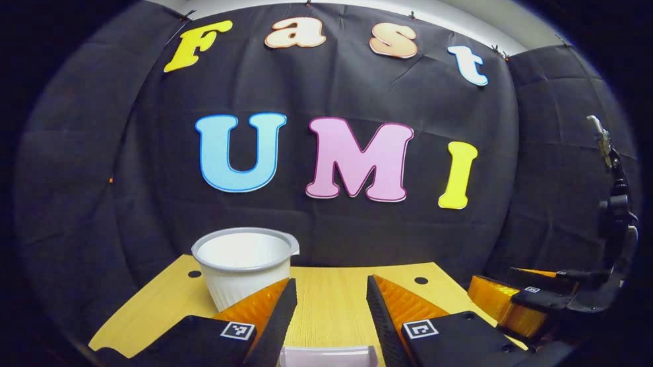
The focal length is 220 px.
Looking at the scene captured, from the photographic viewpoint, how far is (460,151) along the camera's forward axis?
1.645ft

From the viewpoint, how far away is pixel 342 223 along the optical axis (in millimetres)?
518

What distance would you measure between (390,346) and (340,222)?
0.46m

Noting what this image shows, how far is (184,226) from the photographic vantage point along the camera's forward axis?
0.49 meters

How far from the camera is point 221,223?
499 mm

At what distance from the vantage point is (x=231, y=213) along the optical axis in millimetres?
499

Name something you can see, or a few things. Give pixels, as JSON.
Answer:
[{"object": "pale lilac dustpan", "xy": [330, 365]}, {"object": "white ribbed garbage bin", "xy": [242, 265]}]

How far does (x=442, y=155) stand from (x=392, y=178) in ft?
0.55

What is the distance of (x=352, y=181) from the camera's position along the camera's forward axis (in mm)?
505

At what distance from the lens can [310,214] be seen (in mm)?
515

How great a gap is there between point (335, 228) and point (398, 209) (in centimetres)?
17.0

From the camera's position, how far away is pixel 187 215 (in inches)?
19.43

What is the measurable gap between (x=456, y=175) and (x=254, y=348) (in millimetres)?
607

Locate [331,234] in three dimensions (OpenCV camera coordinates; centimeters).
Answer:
(1.3, 14.5, 51.7)

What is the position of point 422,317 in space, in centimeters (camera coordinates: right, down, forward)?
(4.6, 7.1, 7.3)

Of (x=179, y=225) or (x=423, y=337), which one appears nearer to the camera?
(x=423, y=337)
